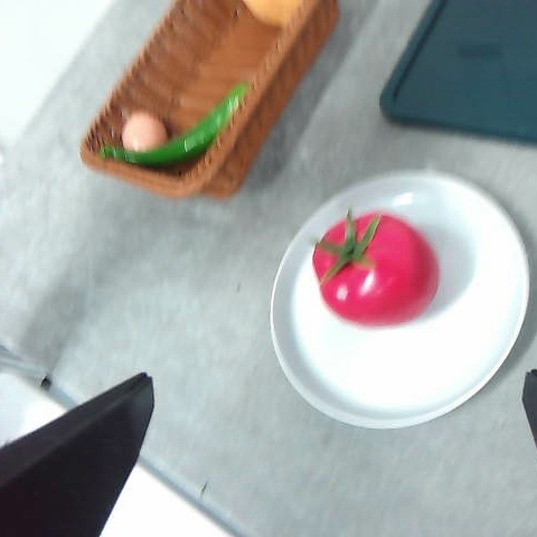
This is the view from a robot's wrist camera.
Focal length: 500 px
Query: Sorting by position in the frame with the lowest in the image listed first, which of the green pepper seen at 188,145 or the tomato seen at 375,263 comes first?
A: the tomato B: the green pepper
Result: A
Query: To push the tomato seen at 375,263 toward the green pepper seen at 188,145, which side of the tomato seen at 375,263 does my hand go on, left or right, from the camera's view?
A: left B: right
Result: B
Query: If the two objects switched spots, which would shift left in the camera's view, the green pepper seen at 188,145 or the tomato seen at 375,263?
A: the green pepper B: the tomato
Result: B
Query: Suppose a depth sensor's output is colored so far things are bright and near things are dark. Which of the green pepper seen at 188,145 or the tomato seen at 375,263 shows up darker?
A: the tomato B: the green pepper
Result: A
